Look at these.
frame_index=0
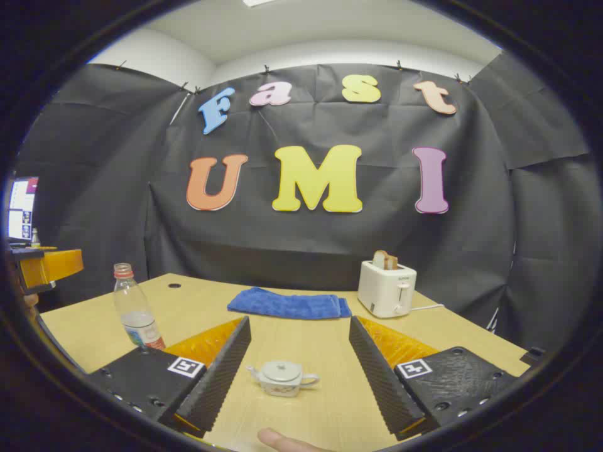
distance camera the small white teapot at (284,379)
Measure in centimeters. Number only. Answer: 20.2
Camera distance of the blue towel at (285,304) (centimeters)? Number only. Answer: 59.7
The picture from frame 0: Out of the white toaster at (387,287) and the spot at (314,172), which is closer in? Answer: white toaster at (387,287)
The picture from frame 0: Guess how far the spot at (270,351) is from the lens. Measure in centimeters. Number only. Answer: 35.2
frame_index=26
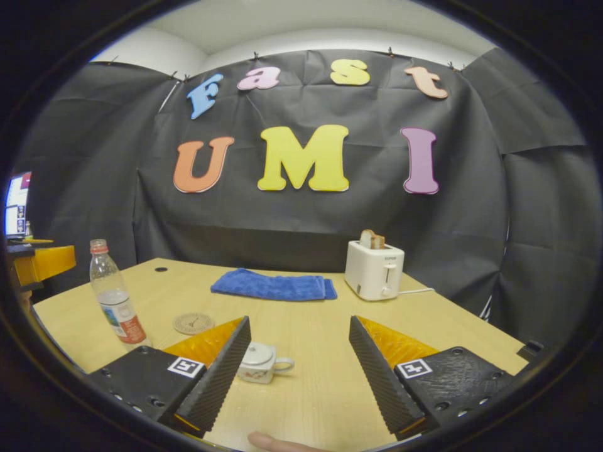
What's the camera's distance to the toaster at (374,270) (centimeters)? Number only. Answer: 52.2
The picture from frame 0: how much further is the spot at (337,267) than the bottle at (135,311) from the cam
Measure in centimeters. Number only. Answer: 60.2
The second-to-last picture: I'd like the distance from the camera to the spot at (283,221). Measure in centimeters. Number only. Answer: 83.0
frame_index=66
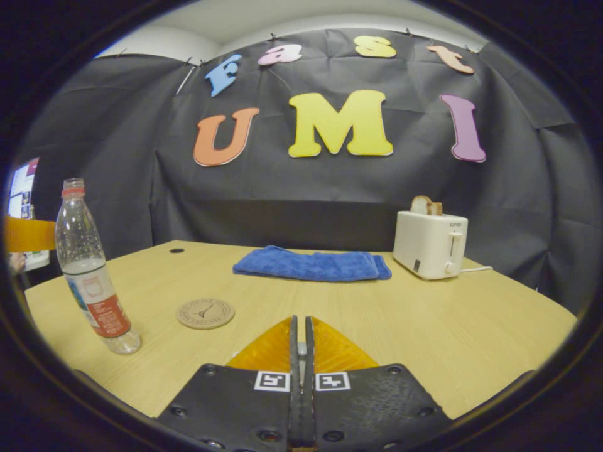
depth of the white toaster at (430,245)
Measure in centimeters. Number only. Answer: 39.6
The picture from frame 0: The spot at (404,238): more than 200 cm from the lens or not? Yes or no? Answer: No.
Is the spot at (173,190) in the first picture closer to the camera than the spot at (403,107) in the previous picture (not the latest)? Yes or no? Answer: No.
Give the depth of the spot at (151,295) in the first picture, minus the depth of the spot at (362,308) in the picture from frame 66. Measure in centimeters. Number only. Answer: 24.8
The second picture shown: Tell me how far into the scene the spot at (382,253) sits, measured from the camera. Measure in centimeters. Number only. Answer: 52.0
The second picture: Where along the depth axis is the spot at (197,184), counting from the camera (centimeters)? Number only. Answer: 83.3
